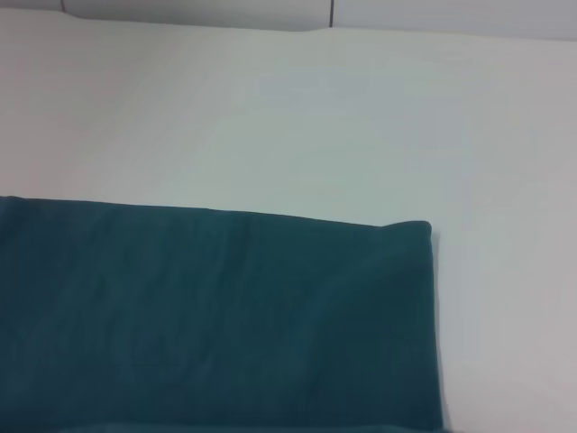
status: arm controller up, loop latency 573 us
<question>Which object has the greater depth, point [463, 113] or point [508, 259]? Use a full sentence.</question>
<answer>Ranking point [463, 113] and point [508, 259] by depth, the farther comes out as point [463, 113].</answer>
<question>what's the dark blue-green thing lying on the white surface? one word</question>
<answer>cloth</answer>
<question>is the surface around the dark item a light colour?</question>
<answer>yes, it's whitish</answer>
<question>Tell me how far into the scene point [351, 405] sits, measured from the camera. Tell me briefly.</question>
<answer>The depth at point [351, 405] is 12.7 inches.</answer>
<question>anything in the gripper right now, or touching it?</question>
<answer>nothing visible</answer>
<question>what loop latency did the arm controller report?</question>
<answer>573 us</answer>
